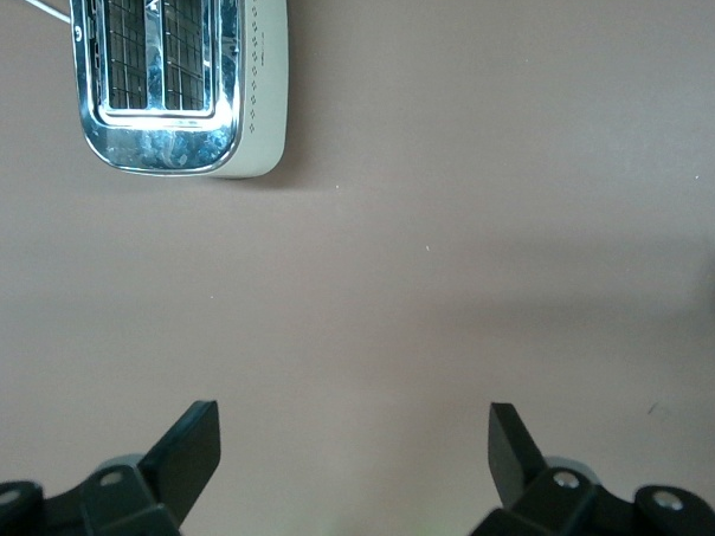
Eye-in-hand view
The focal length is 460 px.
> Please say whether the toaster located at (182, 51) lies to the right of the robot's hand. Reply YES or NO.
NO.
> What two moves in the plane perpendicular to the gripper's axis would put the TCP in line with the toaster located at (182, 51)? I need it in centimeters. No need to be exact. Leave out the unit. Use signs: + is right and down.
(-18, -24)
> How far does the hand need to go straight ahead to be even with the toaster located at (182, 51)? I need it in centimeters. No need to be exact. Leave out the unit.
30
